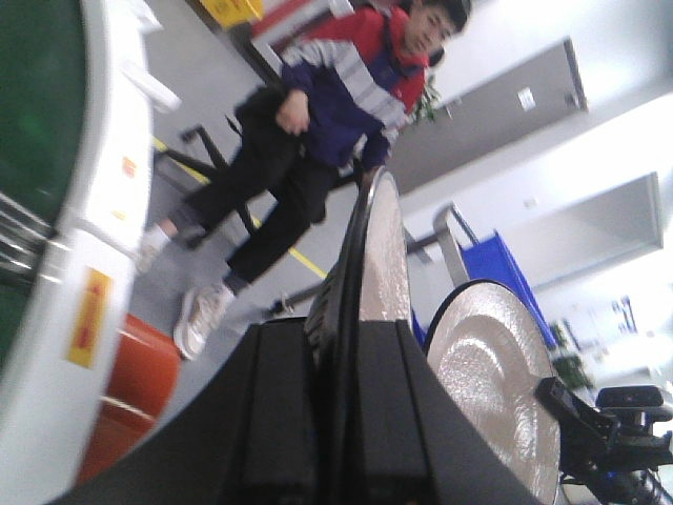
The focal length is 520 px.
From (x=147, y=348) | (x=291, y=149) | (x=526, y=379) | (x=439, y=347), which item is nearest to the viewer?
(x=439, y=347)

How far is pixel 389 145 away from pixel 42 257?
165.0 cm

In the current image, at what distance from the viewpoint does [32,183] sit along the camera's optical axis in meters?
0.494

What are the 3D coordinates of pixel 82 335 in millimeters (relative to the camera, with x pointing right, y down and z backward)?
(-199, 86, -426)

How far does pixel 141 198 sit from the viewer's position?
1.889 feet

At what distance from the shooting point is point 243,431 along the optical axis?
80mm

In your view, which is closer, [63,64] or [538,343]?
[538,343]

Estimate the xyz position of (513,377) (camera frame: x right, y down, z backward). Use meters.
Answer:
(0.157, 0.124, -0.437)

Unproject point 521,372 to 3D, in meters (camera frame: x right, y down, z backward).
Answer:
(0.164, 0.121, -0.440)

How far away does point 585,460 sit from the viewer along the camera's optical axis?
1.495ft

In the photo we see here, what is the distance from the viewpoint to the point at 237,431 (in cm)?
7.9

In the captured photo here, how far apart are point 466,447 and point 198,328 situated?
176.5 cm

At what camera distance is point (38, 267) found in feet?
1.471

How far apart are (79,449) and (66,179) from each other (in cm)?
27.5

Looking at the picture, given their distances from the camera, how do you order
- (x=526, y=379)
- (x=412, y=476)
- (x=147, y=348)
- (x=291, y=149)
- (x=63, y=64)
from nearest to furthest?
(x=412, y=476) < (x=526, y=379) < (x=147, y=348) < (x=63, y=64) < (x=291, y=149)

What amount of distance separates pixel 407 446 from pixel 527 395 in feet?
1.335

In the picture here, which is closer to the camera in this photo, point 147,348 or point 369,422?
point 369,422

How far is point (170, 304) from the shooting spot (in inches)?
68.95

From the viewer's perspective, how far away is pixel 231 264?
1.938 metres

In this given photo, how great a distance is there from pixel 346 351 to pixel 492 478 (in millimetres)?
36

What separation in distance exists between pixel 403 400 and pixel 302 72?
1.739 metres

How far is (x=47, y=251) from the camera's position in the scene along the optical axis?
457 mm

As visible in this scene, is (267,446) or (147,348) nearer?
(267,446)
